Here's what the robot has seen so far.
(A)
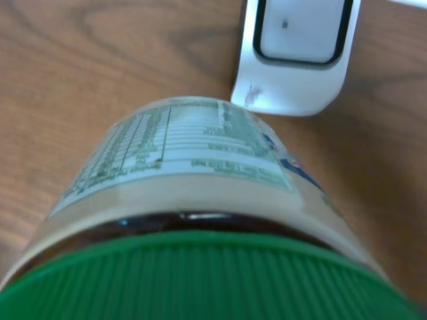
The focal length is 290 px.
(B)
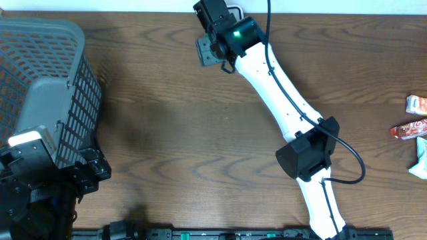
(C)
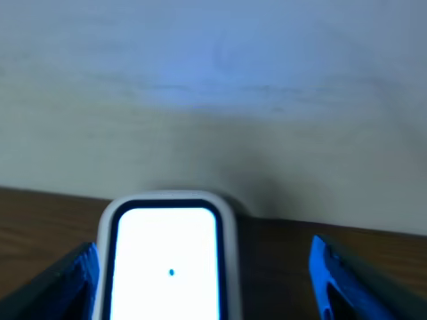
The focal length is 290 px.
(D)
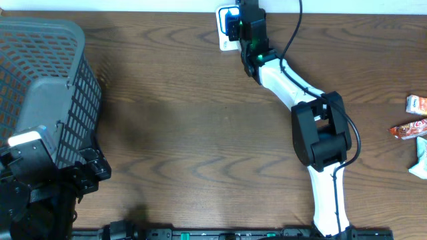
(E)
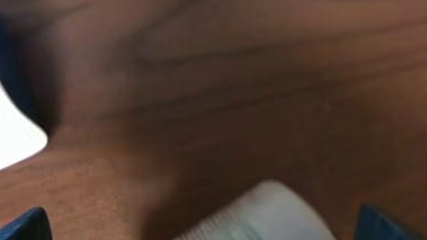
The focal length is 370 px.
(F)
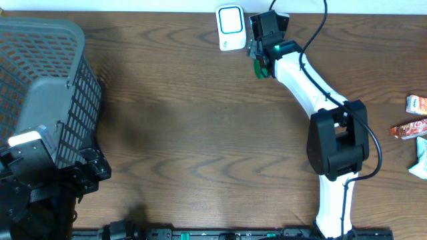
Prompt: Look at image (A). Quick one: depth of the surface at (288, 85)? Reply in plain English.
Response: The surface at (288, 85) sits 24.2 centimeters from the camera.

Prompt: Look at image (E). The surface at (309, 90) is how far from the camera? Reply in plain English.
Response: In camera coordinates, the surface at (309, 90) has a depth of 21.6 centimeters.

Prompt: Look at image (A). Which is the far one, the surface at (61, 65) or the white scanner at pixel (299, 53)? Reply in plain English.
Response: Measured from the camera, the farther of the surface at (61, 65) and the white scanner at pixel (299, 53) is the surface at (61, 65).

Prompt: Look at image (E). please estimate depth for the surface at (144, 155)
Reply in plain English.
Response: The surface at (144, 155) has a depth from the camera of 20.3 centimeters.

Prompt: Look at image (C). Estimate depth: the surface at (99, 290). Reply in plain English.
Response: From the lens, the surface at (99, 290) is about 16.3 centimeters away.

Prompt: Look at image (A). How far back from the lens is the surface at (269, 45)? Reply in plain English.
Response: The surface at (269, 45) lies at roughly 23.1 centimeters from the camera.

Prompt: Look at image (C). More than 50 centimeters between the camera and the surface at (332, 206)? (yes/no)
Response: No.

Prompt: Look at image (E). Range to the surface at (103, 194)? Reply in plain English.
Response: As far as I can tell, the surface at (103, 194) is 19.7 centimeters from the camera.

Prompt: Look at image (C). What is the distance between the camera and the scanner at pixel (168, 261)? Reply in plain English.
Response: From the lens, the scanner at pixel (168, 261) is about 17.1 centimeters away.

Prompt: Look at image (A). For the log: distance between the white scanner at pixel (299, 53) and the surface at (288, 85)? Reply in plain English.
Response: The distance separating the white scanner at pixel (299, 53) and the surface at (288, 85) is roughly 2.5 centimeters.

